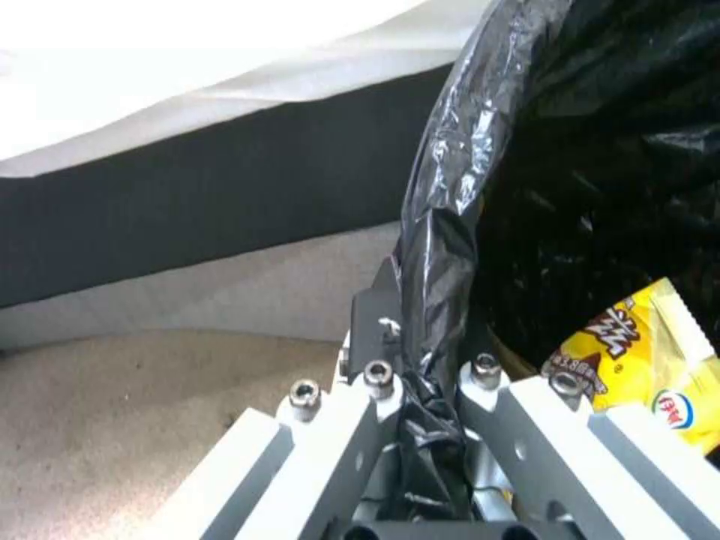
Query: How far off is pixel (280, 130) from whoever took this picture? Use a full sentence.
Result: Pixel (280, 130) has a depth from the camera of 270 mm.
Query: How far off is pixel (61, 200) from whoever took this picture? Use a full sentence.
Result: Pixel (61, 200) has a depth from the camera of 279 mm.
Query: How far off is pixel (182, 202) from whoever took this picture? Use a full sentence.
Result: Pixel (182, 202) has a depth from the camera of 292 mm.
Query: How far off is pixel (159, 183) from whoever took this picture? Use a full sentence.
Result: Pixel (159, 183) has a depth from the camera of 282 mm.
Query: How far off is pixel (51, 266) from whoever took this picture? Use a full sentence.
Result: Pixel (51, 266) has a depth from the camera of 309 mm.
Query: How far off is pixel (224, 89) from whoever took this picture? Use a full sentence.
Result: Pixel (224, 89) has a depth from the camera of 244 mm.
